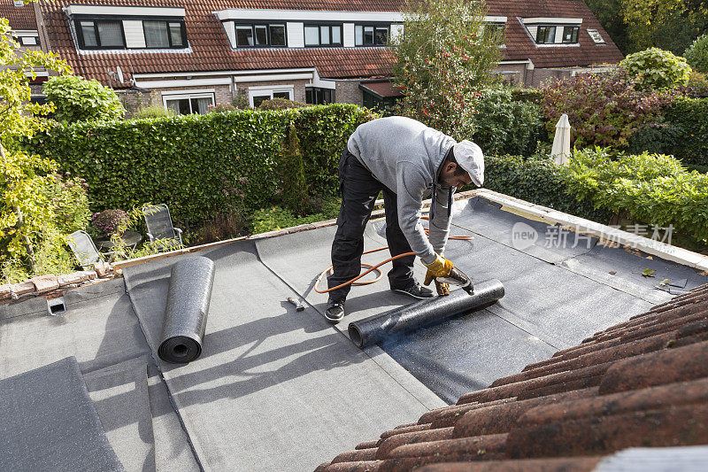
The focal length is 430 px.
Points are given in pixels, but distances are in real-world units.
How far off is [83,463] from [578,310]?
368 cm

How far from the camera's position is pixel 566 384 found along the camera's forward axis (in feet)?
3.87

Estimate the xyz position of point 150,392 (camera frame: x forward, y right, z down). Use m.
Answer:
(2.81, -1.35, 1.03)

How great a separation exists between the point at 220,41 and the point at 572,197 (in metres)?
12.6

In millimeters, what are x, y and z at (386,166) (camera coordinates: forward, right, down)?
(3395, 257, -549)

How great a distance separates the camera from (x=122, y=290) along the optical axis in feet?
13.5

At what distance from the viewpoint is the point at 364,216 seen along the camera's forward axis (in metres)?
3.78

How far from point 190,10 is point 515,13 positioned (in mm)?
14752

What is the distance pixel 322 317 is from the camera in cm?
374

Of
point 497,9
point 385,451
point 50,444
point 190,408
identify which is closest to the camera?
point 385,451

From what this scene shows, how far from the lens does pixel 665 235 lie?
206 inches

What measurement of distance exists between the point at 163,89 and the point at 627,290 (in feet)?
44.0

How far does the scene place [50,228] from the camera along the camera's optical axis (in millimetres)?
4977

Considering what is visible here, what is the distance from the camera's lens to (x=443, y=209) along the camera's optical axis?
143 inches

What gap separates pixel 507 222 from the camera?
5715 millimetres

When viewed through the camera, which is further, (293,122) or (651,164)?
(293,122)

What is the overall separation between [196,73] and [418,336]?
1294 cm

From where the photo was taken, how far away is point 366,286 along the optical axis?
4324 mm

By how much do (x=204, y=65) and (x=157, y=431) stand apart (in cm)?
1354

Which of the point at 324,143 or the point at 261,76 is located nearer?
the point at 324,143

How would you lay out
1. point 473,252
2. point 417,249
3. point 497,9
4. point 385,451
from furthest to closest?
point 497,9
point 473,252
point 417,249
point 385,451

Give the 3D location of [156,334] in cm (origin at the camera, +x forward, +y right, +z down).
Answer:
(344, -160, 79)
